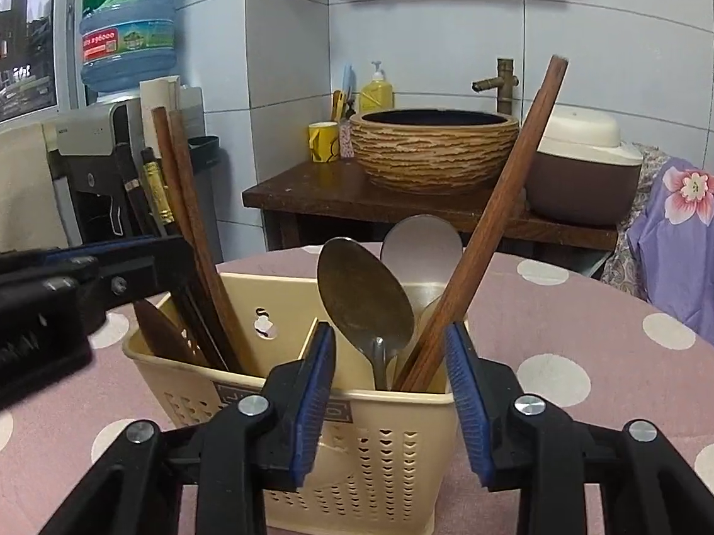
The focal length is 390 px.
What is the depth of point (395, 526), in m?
0.173
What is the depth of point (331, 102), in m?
1.169
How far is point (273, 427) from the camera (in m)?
0.072
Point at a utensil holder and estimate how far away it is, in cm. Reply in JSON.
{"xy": [384, 454], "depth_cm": 13.4}
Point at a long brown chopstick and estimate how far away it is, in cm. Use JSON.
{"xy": [422, 362], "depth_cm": 14.1}
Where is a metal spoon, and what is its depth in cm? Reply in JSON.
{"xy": [363, 298], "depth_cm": 14.0}
